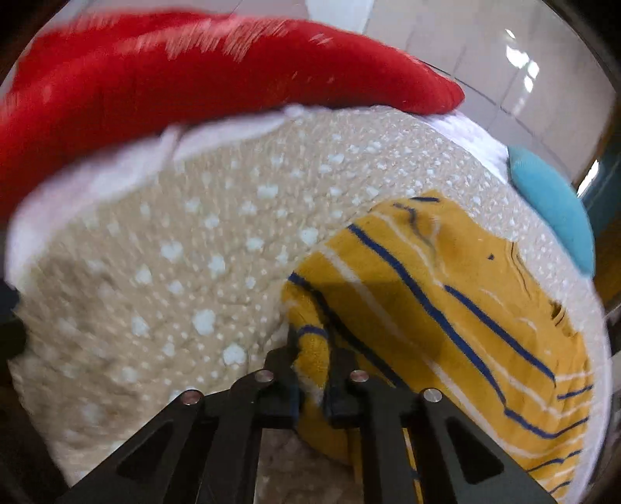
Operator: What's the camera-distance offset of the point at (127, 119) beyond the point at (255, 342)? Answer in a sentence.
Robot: It's 52 mm farther away.
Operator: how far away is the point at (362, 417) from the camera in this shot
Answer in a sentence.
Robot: I'd say 62 mm.
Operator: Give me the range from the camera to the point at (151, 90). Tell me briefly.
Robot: Roughly 170 mm from the viewpoint.
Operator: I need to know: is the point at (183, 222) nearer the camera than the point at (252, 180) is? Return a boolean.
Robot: True
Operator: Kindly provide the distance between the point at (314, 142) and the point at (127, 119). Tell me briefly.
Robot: Straight line: 231 mm.
